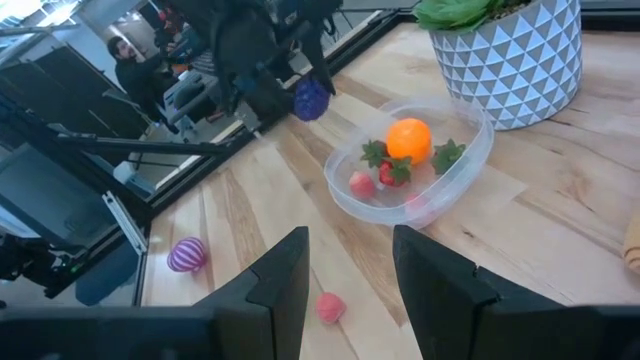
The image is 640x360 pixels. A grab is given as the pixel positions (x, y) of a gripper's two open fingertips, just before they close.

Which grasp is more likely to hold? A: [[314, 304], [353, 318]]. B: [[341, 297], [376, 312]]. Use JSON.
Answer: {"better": "A", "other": "finger_hits_object"}

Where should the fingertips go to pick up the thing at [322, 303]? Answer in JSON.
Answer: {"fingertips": [[318, 330], [348, 291]]}

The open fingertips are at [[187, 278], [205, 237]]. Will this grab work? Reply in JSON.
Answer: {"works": true}

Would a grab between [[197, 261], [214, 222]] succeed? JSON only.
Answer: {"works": false, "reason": "finger_hits_object"}

